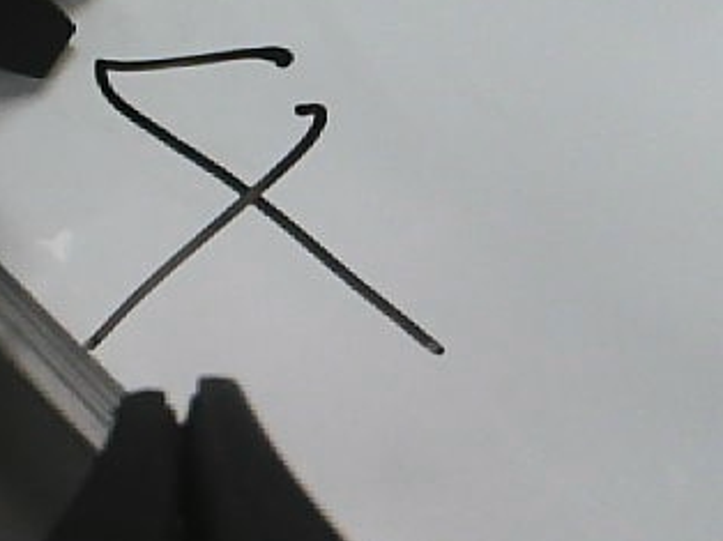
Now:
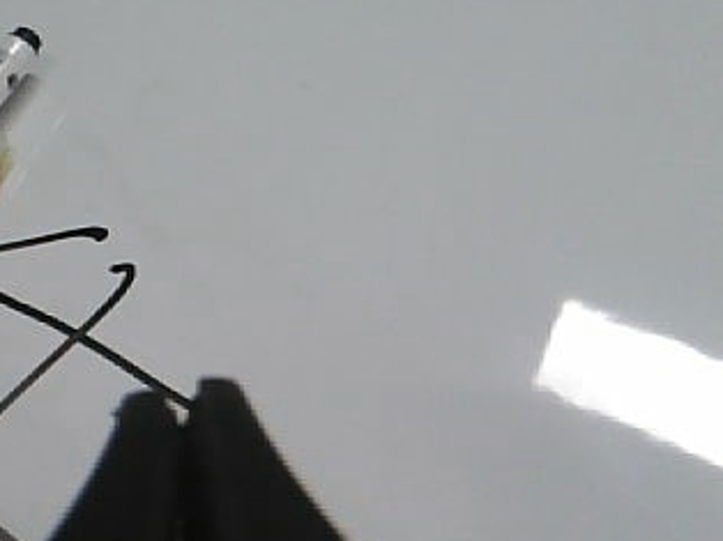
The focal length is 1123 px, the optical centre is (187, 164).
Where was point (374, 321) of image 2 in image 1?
[645, 227]
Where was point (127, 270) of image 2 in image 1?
[316, 113]
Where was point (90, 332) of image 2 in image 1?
[267, 193]
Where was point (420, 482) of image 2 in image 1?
[685, 456]
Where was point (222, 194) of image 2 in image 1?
[448, 18]
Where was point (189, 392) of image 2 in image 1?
[389, 290]
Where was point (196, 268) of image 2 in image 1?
[407, 121]
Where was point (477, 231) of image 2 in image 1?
out of view
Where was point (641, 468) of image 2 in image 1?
out of view
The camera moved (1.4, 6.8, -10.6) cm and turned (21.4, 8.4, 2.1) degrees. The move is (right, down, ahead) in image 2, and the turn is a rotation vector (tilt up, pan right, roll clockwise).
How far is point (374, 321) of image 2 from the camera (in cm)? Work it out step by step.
In image 1: (645, 227)
Lens distortion: small
Without the rotation = (645, 227) rotated by (-21.4, -8.4, -2.1) degrees = (503, 649)
Disparity in y = 649 − 321 = 328 px
Pixels from centre = 649 − 164 = 485 px
Depth = (focal length × move down − pixels from centre × move ahead) / disparity = (1123 × 6.8 − 485 × (-10.6)) / 328 = (7636.4 − (-5141)) / 328 = 12777.4 / 328 = 39.0 cm
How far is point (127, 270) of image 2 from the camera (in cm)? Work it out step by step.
In image 1: (316, 113)
Lens distortion: small
Without the rotation = (316, 113) rotated by (-21.4, -8.4, -2.1) degrees = (157, 544)
Disparity in y = 544 − 270 = 274 px
Pixels from centre = 544 − 164 = 380 px
Depth = (focal length × move down − pixels from centre × move ahead) / disparity = (1123 × 6.8 − 380 × (-10.6)) / 274 = (7636.4 − (-4028)) / 274 = 11664.4 / 274 = 42.6 cm
